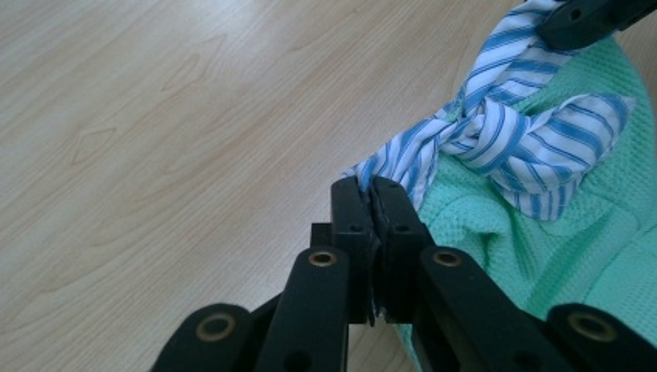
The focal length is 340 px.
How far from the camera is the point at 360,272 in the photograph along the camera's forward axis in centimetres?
7.8

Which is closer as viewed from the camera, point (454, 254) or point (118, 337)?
point (454, 254)

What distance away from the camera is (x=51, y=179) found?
193 mm

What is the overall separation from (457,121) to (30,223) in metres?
0.22

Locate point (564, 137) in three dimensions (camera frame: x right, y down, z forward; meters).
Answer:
(0.070, -0.014, 0.098)

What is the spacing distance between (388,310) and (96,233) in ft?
0.56

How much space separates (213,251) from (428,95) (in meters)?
0.16

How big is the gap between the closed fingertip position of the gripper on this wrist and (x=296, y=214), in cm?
7.7

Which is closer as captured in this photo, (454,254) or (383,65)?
(454,254)

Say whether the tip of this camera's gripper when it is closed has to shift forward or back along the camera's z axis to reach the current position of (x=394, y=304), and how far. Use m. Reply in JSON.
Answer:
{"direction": "back", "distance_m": 0.034}

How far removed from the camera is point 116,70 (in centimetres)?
22.4

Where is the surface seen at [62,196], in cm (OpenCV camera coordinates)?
(-15.0, 0.6, 18.9)

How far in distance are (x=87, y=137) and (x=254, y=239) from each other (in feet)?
0.41

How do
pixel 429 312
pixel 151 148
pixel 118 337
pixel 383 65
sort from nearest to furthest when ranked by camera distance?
pixel 429 312 < pixel 118 337 < pixel 151 148 < pixel 383 65

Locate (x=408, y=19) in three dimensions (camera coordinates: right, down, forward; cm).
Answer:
(5.8, -11.9, 24.0)

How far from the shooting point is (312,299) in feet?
0.20

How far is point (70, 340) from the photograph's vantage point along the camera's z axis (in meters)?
0.16

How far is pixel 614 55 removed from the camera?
12.5 centimetres

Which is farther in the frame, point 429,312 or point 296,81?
point 296,81

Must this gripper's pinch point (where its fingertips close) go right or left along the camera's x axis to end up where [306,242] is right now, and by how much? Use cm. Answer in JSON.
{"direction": "left", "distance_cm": 2.2}

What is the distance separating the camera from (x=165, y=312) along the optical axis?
0.539 ft

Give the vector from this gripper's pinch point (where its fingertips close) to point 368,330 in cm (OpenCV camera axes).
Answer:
(0.9, 6.3, 4.8)

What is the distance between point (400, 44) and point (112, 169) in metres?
0.20

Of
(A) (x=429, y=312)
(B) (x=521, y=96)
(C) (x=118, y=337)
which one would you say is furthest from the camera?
(C) (x=118, y=337)

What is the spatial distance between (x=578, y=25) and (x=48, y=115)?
27.8cm

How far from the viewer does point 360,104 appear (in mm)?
211

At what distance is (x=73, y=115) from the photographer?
0.21 metres
